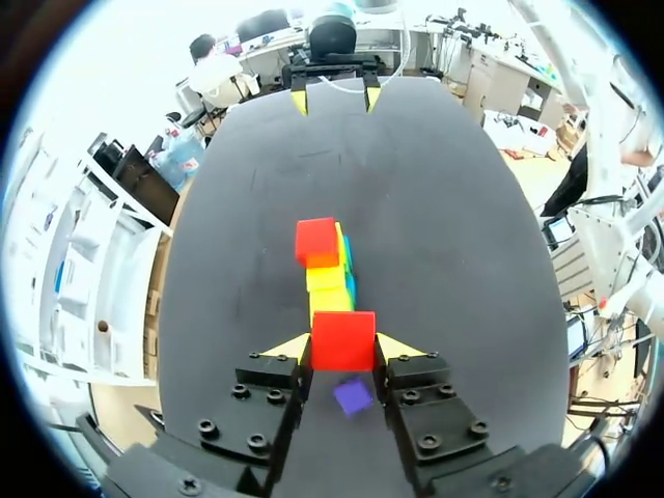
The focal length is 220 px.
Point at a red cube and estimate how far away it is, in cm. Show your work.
Position in the image: (342, 338)
Edges: (311, 341), (375, 341)
Size in the image = 375 − 311 = 64 px
Physical size ≈ 3.1 cm
Depth = focal length × physical size ÷ size in the image = 220 × 3.1 ÷ 64 = 10.7 cm
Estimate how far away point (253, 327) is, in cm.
25.8
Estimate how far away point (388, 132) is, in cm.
38.0
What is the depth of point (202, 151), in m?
1.568
